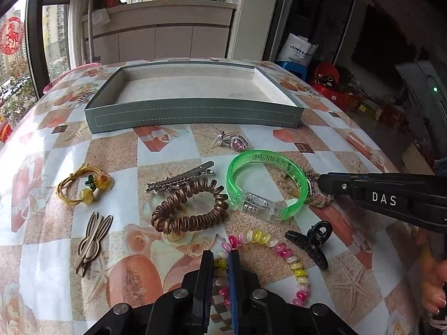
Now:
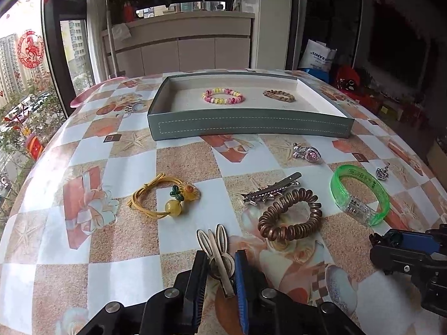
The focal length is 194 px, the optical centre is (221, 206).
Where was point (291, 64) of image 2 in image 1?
[268, 56]
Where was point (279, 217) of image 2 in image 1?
[180, 207]
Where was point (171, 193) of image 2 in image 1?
[86, 182]
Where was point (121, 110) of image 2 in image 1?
[75, 100]
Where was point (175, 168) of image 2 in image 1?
[100, 158]
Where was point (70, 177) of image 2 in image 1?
[20, 167]
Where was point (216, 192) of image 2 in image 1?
[128, 181]
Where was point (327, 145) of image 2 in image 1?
[265, 134]
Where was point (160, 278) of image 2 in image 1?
[68, 258]
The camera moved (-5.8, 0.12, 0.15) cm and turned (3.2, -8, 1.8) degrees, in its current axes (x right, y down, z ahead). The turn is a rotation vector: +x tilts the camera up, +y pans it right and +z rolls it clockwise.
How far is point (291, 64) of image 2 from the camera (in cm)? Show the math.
Match in image 1: (268, 56)
Lens distortion: too large to triangulate
Depth by eye ≈ 122.2 cm
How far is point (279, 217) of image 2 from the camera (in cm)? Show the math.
Match in image 1: (180, 207)
Lens distortion: small
Corrected for the turn = (180, 207) rotated by (-3.2, 8, -1.8) degrees = (208, 219)
Disparity in x = 208 - 279 = -71 px
Pixels from centre = 208 - 221 = -13 px
Depth = (focal length × move right - pixels from centre × move ahead) / disparity = (194 × (-5.8) - (-13) × 0.15) / (-71) = (-1125.2 - (-1.95)) / (-71) = -1123.25 / (-71) = 15.8 cm
